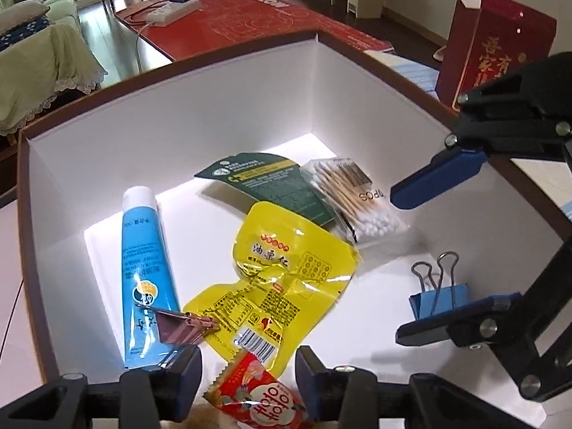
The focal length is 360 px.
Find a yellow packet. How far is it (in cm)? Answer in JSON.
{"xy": [280, 277], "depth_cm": 23.3}
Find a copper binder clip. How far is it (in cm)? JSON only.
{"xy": [184, 328], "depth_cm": 20.6}
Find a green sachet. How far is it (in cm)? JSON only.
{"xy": [271, 180], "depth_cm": 27.4}
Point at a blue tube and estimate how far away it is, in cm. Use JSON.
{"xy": [148, 267], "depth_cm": 24.9}
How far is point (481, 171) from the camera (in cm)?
17.6
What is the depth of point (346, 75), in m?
0.247
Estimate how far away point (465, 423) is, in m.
0.061
